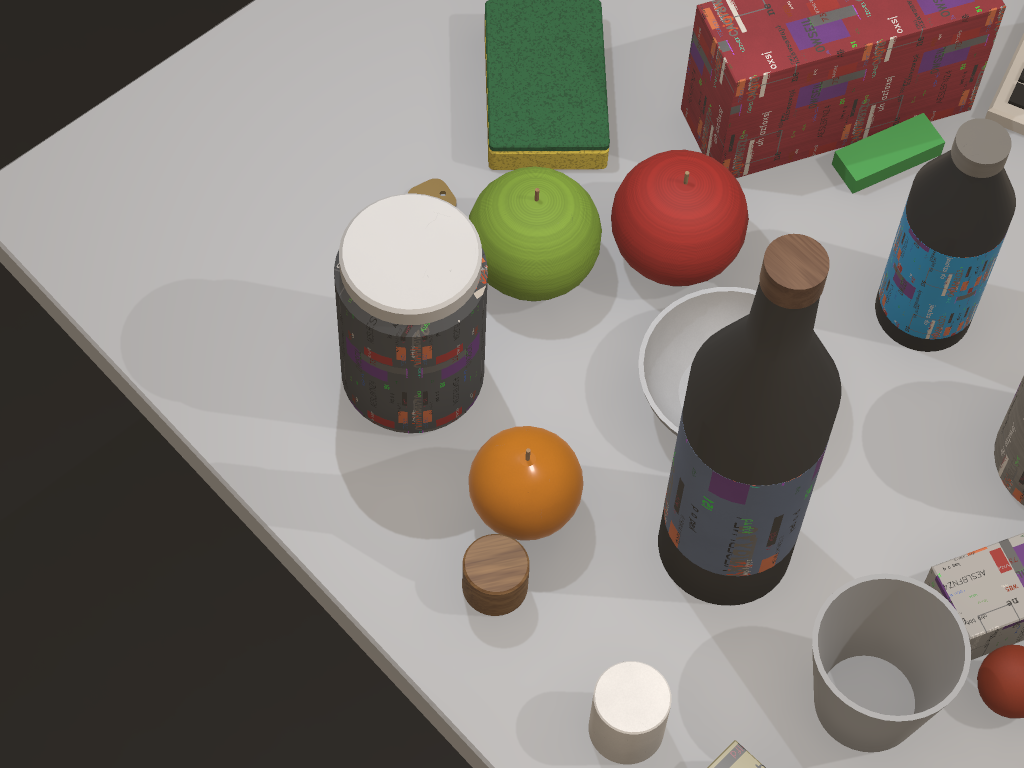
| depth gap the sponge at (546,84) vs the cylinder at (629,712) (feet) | 0.7 |
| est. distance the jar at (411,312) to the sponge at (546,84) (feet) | 0.9 |
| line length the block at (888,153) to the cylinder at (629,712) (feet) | 1.4 |
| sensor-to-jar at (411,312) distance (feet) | 4.0 |
